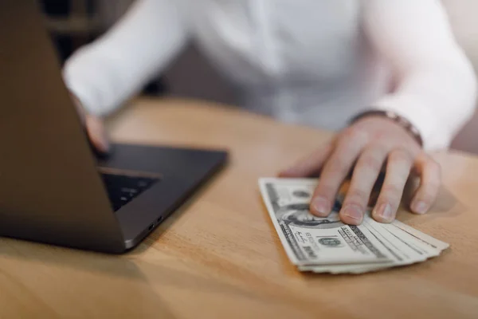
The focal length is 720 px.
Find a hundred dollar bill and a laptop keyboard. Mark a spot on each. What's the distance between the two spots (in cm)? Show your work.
Hundred dollar bill: pixel (315, 229), depth ≈ 57.6 cm
Laptop keyboard: pixel (124, 187), depth ≈ 64.2 cm
Difference across the image ≈ 16.6 cm
Depth difference = 64.2 - 57.6 = 6.6 cm
Total distance = √(difference across the image² + depth difference²) = √(16.6² + 6.6²) = 17.9 cm
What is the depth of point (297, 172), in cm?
69.1
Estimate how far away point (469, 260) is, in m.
0.541
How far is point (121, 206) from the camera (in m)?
0.597
